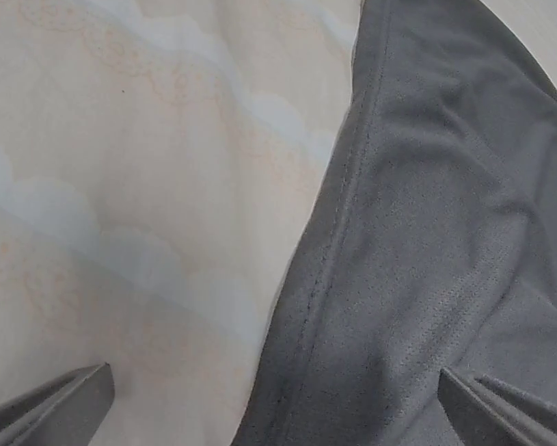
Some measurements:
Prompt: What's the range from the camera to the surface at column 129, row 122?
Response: The depth is 4.2 inches.

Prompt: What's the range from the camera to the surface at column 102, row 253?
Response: The depth is 3.7 inches.

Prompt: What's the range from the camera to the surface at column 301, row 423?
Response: The depth is 4.1 inches.

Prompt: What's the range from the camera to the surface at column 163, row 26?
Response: The depth is 4.7 inches.

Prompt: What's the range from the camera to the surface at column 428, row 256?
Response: The depth is 5.7 inches.

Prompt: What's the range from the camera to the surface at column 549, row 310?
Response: The depth is 7.0 inches.

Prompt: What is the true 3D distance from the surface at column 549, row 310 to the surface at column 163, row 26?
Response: Roughly 9.7 inches.

